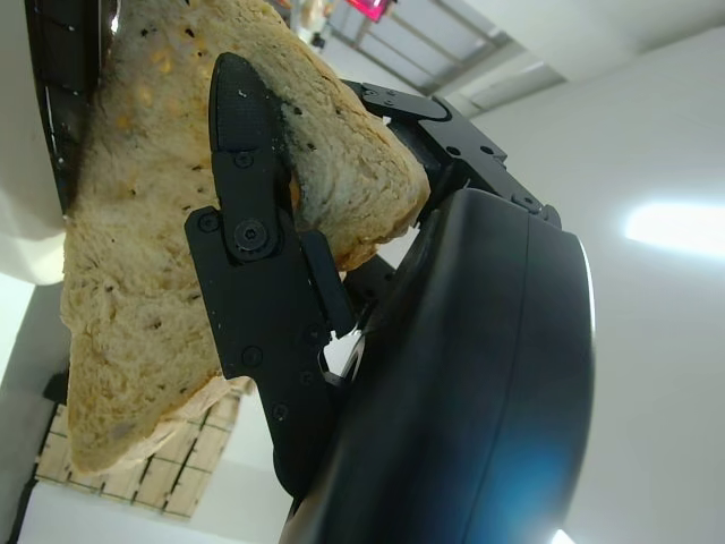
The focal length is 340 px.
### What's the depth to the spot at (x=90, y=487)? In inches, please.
I'd estimate 114.5 inches.

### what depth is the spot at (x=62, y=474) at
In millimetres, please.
I'd estimate 2919 millimetres.

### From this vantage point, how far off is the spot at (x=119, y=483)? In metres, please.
The spot at (x=119, y=483) sits about 2.913 metres away.

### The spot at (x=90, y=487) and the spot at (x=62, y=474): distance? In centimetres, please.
27.8 centimetres or so.

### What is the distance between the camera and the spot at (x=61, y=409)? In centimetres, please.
Approximately 294.8 centimetres.

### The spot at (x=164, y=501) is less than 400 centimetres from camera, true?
yes

